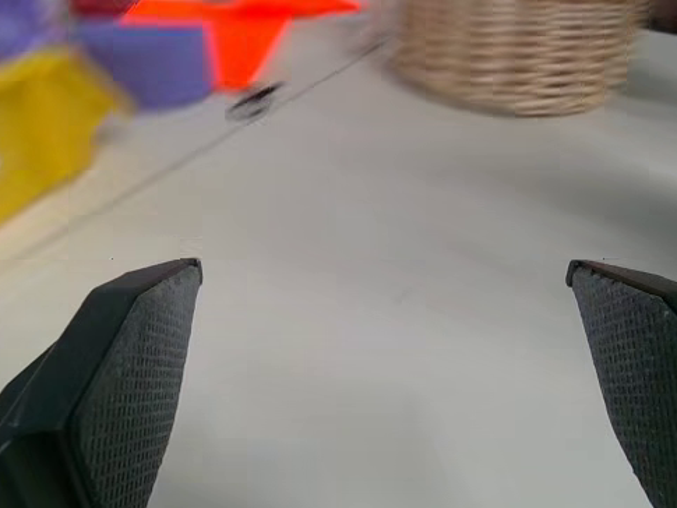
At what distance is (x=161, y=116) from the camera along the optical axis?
367 millimetres

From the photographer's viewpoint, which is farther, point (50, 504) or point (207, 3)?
point (207, 3)

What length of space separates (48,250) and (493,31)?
1.012ft

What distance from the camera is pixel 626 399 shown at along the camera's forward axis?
0.086 meters

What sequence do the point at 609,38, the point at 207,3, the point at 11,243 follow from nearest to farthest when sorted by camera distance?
the point at 11,243 → the point at 609,38 → the point at 207,3

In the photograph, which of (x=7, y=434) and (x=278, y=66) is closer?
(x=7, y=434)

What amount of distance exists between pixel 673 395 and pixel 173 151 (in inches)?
12.20

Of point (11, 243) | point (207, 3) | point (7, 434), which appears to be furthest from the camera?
point (207, 3)

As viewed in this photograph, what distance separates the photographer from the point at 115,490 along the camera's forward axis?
0.067m

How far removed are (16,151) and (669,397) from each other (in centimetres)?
28.7

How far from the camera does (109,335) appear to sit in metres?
0.068

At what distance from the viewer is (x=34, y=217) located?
280mm

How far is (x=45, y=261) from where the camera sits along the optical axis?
0.256 metres

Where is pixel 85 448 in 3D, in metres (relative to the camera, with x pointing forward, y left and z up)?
(0.061, 0.028, -0.022)

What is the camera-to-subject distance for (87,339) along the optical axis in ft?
0.223

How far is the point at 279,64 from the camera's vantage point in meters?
0.448

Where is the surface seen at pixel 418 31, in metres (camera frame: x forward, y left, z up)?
(0.410, -0.060, 0.167)

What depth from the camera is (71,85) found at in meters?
0.287

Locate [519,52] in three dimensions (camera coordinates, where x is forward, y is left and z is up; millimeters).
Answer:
(377, -125, 139)

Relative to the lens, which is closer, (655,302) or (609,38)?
(655,302)

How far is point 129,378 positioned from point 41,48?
1.229 ft

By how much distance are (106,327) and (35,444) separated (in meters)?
0.016

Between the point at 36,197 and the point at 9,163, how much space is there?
0.027 m
